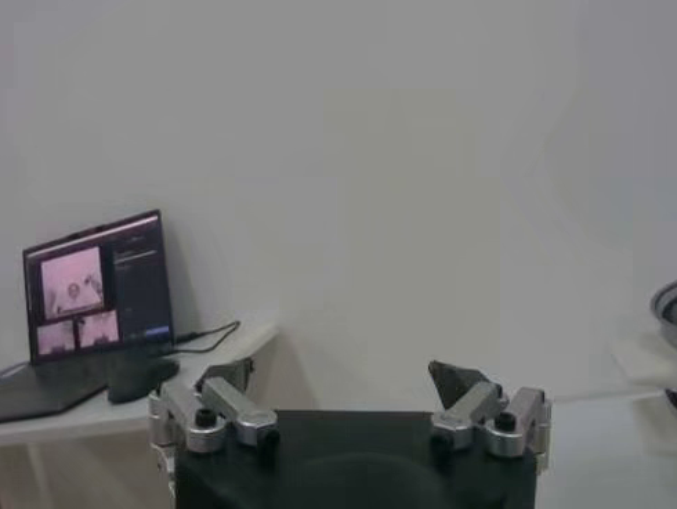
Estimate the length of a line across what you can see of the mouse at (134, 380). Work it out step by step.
Physical span ≈ 8.9 cm
Edges: (108, 386), (177, 372)
Apparent span = √((177 − 108)² + (386 − 372)²) = 70 px
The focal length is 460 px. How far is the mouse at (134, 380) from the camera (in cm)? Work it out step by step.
Distance from the camera = focal length × physical span ÷ apparent span = 460 × 8.9 ÷ 70 = 58.5 cm
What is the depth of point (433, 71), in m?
0.702
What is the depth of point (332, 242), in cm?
78.2
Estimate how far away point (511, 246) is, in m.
0.697
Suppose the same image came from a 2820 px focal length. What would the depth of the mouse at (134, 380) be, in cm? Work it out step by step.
Distance from the camera = focal length × physical span ÷ apparent span = 2820 × 8.9 ÷ 70 = 358.5 cm
